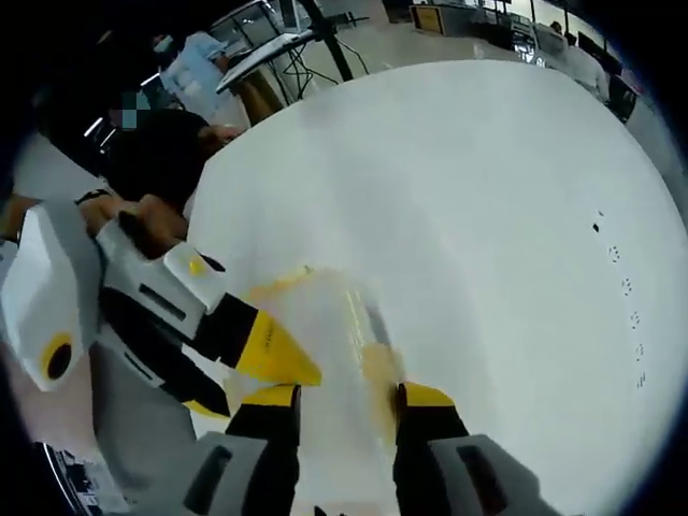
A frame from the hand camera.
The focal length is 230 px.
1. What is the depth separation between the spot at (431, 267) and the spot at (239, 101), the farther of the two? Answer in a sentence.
Seen from the camera, the spot at (239, 101) lies further off than the spot at (431, 267) by about 33.4 inches.
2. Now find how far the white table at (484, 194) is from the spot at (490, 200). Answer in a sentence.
The spot at (490, 200) and the white table at (484, 194) sit about 0.4 inches from each other.
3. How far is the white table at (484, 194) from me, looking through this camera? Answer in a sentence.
The white table at (484, 194) has a depth from the camera of 7.9 inches.
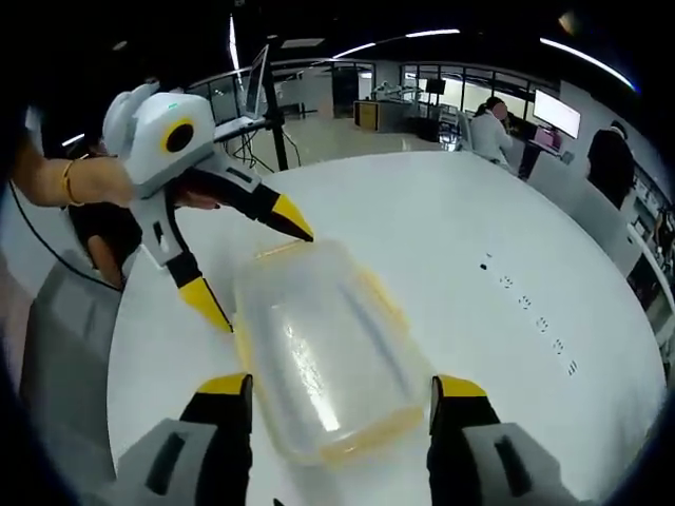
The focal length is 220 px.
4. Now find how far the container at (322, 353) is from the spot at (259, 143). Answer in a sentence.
The spot at (259, 143) and the container at (322, 353) sit about 157.1 inches from each other.
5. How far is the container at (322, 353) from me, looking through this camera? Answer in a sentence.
The container at (322, 353) has a depth from the camera of 7.6 inches.
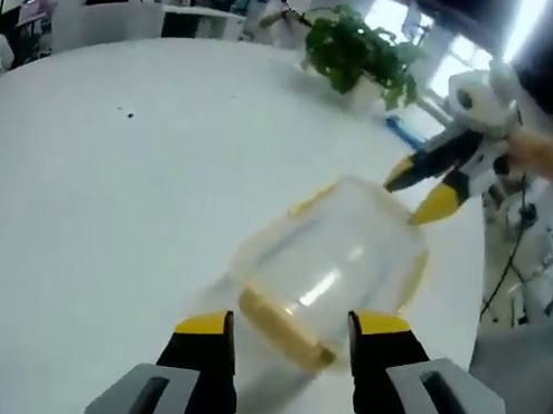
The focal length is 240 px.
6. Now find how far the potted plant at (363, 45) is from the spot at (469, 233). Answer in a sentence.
The spot at (469, 233) and the potted plant at (363, 45) sit about 20.7 inches from each other.
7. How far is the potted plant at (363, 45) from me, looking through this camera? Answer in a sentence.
The potted plant at (363, 45) has a depth from the camera of 18.3 inches.
